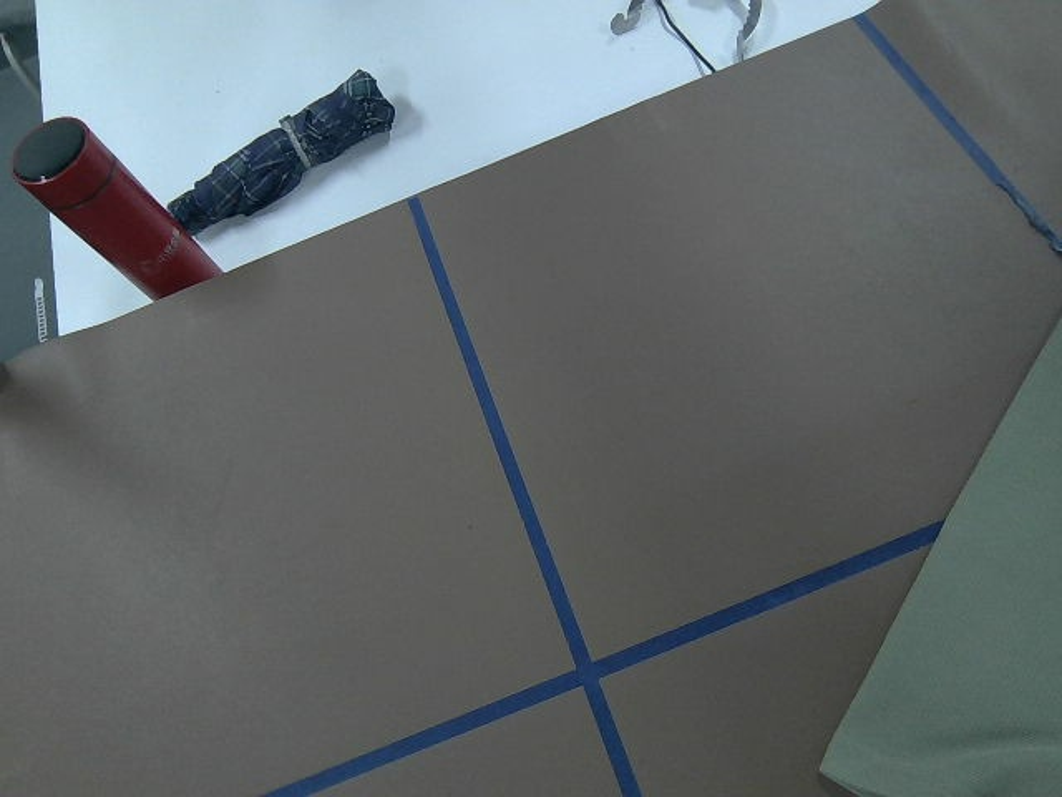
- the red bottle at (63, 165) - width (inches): 2.3
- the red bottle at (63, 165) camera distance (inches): 21.7
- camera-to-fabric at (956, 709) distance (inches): 16.8
